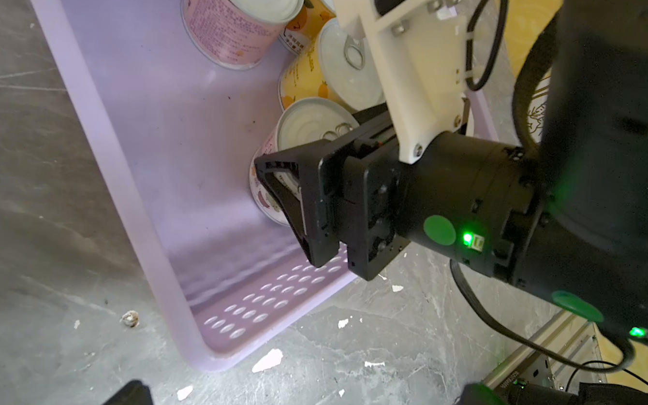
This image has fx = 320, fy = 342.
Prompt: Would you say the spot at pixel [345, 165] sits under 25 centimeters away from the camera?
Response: Yes.

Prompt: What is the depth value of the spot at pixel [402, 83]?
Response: 14.8 centimeters.

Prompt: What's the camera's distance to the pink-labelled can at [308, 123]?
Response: 23.4 centimeters.

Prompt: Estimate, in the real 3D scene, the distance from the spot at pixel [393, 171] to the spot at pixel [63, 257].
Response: 19.4 centimeters.

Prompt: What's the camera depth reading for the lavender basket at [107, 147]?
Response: 13.5 centimeters.

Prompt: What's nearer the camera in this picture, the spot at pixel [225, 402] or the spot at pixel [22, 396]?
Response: The spot at pixel [22, 396].

